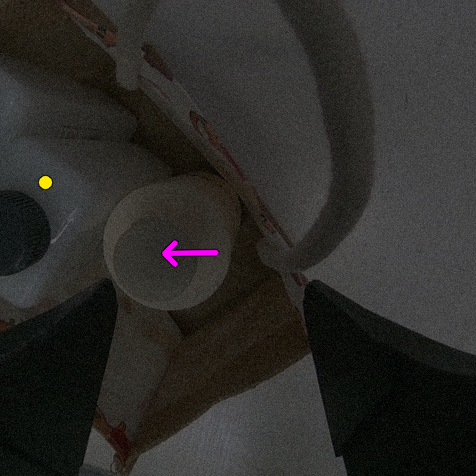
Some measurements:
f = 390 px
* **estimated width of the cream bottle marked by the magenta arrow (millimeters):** 70
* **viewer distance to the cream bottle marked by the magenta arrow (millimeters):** 179
